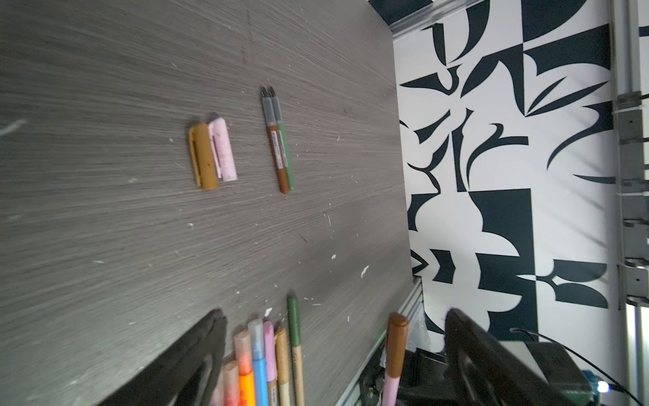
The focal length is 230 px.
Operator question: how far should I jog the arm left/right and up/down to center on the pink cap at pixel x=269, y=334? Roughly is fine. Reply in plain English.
The move is 0.07m left and 0.16m down.
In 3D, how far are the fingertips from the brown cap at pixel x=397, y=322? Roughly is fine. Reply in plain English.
Close to 0.08m.
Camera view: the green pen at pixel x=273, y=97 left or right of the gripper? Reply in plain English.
Pretty sure it's left.
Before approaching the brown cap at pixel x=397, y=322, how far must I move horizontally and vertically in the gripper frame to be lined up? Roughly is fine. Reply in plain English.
Move 0.05m right and 0.06m down.
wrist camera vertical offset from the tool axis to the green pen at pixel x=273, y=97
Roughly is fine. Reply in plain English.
The green pen at pixel x=273, y=97 is 0.06m up.
